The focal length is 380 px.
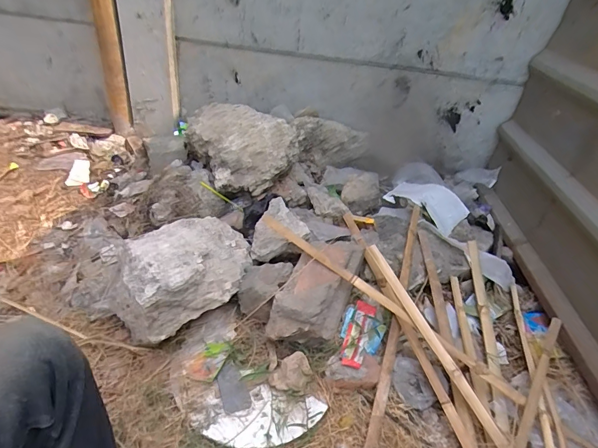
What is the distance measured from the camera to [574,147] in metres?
1.094

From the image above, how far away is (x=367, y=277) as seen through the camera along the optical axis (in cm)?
109.6

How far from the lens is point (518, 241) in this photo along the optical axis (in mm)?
1273

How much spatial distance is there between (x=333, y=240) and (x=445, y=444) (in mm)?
582

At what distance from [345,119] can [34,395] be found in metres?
1.378

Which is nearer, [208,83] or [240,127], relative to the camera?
[240,127]

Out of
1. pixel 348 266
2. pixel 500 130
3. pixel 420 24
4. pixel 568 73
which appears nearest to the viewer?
pixel 348 266

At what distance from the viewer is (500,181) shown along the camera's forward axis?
1463mm

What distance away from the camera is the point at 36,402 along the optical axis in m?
0.372

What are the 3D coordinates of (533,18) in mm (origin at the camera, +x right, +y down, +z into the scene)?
(773, -679, 1267)

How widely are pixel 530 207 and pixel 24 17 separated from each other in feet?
5.951

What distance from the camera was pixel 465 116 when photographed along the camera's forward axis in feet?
4.860

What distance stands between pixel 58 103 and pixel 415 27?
1371 mm

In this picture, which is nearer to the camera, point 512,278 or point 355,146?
point 512,278

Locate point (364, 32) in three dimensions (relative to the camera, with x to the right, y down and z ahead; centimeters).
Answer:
(22.9, -67.3, 134.5)

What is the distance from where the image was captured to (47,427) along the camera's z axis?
15.04 inches

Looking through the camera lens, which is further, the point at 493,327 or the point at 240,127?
the point at 240,127

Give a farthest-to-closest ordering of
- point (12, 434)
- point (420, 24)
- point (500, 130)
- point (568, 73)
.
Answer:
point (500, 130)
point (420, 24)
point (568, 73)
point (12, 434)

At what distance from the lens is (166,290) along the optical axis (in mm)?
806

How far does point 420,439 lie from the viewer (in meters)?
0.811

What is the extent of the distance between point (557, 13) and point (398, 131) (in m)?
0.612

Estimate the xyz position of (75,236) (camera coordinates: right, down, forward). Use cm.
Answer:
(-65.4, 3.6, 112.2)

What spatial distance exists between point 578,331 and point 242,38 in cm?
135.7
